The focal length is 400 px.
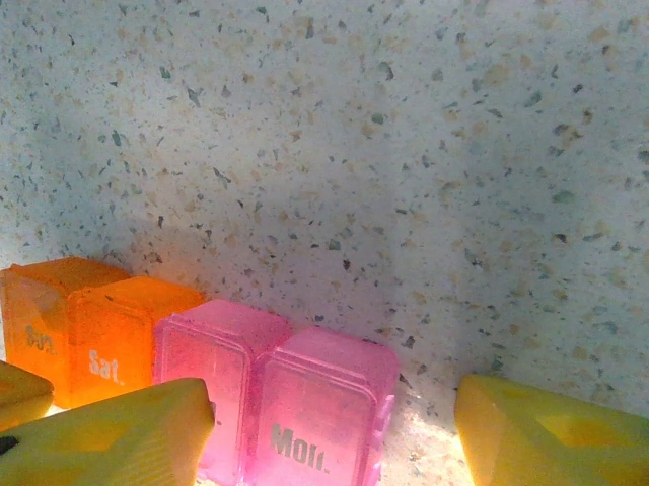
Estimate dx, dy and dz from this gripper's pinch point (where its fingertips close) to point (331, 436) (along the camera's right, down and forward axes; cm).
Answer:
(0.0, 0.5, -1.0)

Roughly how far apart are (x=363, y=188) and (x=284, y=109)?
29 millimetres

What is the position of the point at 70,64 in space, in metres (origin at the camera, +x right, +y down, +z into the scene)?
(-0.081, -0.058, 0.124)

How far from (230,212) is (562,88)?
3.24 inches

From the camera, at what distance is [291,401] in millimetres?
85

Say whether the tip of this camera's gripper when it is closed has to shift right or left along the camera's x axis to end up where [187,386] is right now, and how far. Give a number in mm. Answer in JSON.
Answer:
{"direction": "left", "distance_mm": 30}

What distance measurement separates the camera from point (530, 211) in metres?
0.082

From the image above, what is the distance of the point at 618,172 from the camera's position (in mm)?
76

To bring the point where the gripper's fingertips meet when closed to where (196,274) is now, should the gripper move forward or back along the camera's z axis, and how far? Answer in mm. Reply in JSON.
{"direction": "forward", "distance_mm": 24}

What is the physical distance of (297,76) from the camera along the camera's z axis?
0.097 meters

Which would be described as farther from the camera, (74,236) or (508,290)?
(74,236)

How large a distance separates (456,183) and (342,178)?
2.7cm

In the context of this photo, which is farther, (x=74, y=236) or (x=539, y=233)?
(x=74, y=236)

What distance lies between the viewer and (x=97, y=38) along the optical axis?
11.9cm

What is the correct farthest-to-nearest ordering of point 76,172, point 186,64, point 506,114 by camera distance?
point 76,172 → point 186,64 → point 506,114

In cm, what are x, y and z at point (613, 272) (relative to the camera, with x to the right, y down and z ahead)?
(5.7, 0.5, 7.8)

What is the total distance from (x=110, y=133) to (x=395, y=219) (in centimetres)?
9.3

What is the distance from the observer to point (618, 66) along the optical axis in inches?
2.89

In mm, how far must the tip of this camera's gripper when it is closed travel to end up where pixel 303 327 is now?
20

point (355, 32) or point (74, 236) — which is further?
point (74, 236)

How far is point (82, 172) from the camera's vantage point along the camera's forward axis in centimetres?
12.9

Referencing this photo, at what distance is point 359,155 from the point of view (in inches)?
3.70

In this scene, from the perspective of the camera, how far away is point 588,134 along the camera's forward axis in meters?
0.077

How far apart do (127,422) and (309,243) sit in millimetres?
55

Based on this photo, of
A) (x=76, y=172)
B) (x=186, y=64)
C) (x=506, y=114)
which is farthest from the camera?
(x=76, y=172)

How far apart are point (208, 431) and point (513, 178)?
89 mm

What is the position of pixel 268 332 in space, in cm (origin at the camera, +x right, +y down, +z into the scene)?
(-1.4, 2.1, 9.7)
